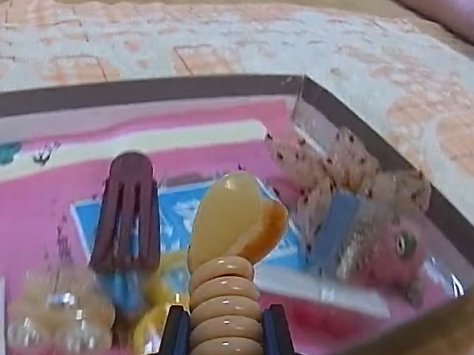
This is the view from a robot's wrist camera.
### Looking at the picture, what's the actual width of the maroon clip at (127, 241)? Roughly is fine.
3 centimeters.

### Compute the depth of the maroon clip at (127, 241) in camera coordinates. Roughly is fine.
24 centimeters.

